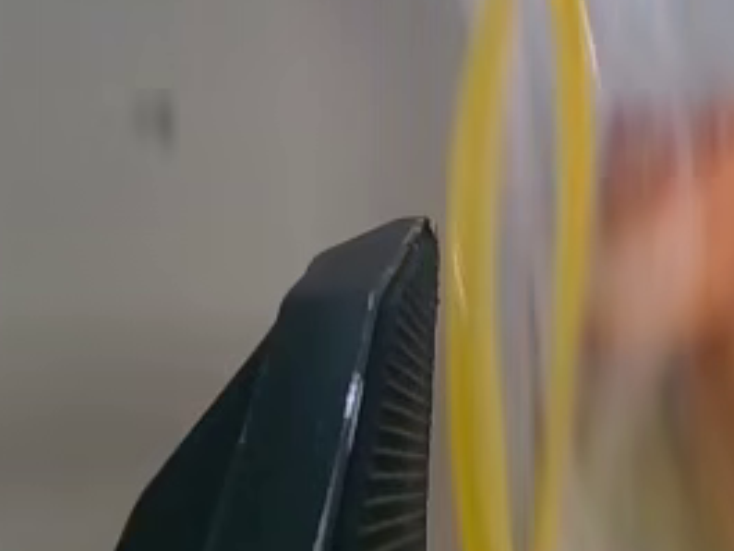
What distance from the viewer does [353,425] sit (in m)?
0.070

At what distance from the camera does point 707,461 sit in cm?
21.9

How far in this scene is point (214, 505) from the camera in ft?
0.219

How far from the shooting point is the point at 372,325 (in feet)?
0.253
